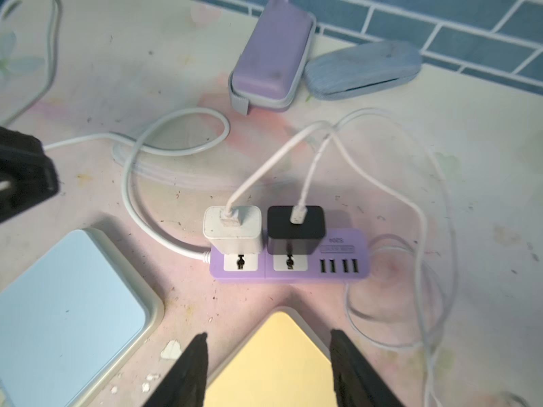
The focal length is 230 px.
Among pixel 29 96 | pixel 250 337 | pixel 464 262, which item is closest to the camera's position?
pixel 250 337

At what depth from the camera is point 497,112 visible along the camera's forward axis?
0.337 meters

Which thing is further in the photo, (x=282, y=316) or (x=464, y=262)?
(x=464, y=262)

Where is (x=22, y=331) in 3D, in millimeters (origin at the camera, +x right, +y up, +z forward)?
(-232, -111, 202)

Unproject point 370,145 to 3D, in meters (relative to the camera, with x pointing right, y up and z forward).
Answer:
(0.131, 0.071, 0.312)

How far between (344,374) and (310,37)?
374mm

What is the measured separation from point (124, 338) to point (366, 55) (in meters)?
0.419

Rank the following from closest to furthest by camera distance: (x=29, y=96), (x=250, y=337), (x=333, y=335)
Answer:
(x=333, y=335) < (x=250, y=337) < (x=29, y=96)

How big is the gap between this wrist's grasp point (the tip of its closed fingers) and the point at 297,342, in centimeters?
12.9

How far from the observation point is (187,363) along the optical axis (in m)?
0.073

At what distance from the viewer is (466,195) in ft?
0.960

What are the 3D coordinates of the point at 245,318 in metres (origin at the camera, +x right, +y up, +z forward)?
(-0.028, -0.115, 0.239)

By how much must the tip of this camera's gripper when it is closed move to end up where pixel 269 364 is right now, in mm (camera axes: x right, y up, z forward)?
(1, -78, 103)

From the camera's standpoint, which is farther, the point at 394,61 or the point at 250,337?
the point at 394,61

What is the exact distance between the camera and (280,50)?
30.4cm

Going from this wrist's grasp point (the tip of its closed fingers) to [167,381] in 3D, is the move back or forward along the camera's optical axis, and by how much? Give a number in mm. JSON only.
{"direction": "back", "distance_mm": 27}

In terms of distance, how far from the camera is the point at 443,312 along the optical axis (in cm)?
24.7

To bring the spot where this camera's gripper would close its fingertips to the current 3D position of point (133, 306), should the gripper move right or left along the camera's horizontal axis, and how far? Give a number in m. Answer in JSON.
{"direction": "left", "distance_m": 0.129}

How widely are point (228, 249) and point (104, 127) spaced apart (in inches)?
10.18

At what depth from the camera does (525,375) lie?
23.0 centimetres

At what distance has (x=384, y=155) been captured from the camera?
308 millimetres

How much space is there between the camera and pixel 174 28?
14.82 inches

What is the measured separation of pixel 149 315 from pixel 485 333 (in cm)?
34.3

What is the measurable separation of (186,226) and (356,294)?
0.206m

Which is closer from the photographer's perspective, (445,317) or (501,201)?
(445,317)

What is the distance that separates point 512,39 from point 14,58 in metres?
0.707

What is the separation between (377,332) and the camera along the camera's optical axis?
9.41 inches
